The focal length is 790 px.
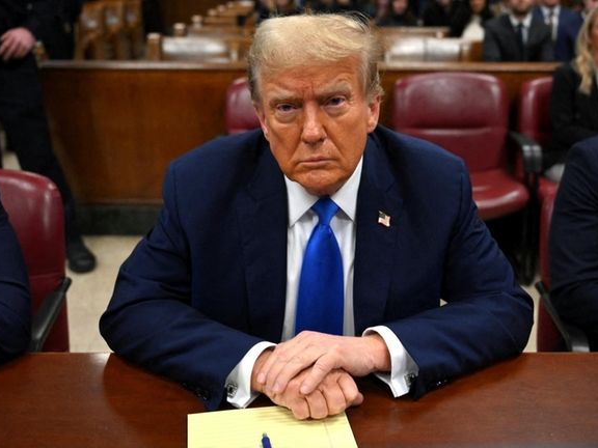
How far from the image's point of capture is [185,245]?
1.58 meters

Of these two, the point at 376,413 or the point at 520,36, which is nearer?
the point at 376,413

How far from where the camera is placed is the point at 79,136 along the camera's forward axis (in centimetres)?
430

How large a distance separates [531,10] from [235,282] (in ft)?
16.1

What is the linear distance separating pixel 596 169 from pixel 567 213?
0.13m

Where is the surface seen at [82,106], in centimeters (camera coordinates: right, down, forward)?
(-115, -63, 424)

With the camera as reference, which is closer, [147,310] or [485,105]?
[147,310]

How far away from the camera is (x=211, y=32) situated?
656cm

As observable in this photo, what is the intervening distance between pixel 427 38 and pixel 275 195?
4295 mm

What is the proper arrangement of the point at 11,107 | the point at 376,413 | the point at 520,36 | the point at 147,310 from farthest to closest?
the point at 520,36
the point at 11,107
the point at 147,310
the point at 376,413

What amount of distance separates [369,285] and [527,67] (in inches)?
118

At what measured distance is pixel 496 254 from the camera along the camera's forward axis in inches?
63.4

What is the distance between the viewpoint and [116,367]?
4.54 ft

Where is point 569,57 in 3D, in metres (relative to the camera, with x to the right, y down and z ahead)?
(1.99, -1.23, 5.77)

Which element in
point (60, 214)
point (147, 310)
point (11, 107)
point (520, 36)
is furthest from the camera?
point (520, 36)

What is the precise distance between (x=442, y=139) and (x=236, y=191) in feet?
8.18

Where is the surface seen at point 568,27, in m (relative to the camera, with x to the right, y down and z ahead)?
(2.05, -1.50, 5.97)

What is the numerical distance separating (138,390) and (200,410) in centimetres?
12

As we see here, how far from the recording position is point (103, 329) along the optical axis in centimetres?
150

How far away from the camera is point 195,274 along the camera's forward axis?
1.58 meters

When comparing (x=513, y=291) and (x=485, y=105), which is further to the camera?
(x=485, y=105)

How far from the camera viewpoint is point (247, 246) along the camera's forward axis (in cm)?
156

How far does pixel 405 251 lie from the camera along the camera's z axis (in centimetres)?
156
